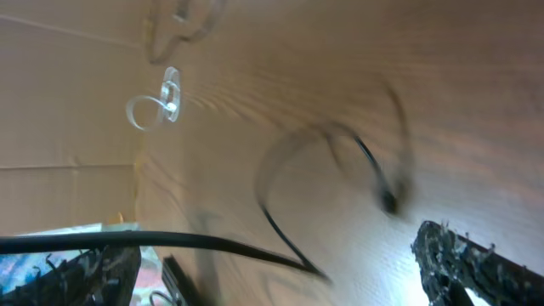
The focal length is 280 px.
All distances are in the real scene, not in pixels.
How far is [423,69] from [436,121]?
0.150 ft

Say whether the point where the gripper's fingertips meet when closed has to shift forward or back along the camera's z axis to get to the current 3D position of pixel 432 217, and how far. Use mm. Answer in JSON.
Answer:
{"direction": "forward", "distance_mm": 131}

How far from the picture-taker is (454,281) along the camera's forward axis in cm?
6.9

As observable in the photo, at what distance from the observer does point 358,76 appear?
0.280 m

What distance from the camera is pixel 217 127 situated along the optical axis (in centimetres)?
50.8

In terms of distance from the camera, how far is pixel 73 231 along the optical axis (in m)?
0.864

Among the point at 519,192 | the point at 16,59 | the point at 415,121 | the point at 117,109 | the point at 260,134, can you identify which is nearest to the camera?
the point at 519,192

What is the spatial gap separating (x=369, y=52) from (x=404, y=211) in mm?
155

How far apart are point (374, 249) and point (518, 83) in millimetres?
176

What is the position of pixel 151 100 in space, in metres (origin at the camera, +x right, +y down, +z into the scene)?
(-0.352, -0.152, 0.822)

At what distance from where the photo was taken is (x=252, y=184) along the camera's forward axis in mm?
421

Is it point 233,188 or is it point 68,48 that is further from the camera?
point 68,48

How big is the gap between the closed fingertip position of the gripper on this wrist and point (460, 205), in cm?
18.8

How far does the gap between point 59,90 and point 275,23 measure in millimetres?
707

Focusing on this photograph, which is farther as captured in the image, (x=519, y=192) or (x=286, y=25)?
(x=286, y=25)

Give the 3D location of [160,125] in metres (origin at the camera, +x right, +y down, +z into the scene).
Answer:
(-0.301, -0.072, 0.759)

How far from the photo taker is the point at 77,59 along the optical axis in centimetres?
76.9

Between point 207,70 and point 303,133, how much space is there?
0.291 m

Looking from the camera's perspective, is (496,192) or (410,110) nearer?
(496,192)

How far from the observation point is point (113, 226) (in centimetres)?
93.6

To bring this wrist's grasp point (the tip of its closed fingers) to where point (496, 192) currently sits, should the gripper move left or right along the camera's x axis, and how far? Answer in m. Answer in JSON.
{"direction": "right", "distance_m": 0.161}

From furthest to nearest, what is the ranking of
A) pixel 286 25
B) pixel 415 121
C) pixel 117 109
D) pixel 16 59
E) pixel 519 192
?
pixel 117 109, pixel 16 59, pixel 286 25, pixel 415 121, pixel 519 192

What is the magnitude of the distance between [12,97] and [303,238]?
2.747ft

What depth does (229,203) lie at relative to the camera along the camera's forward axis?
47.2 centimetres

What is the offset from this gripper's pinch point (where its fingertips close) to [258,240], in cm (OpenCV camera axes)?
(-1.5, 9.8, 31.4)

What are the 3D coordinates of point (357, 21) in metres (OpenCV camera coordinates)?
(0.091, -0.133, 0.281)

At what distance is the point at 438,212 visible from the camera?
8.76 inches
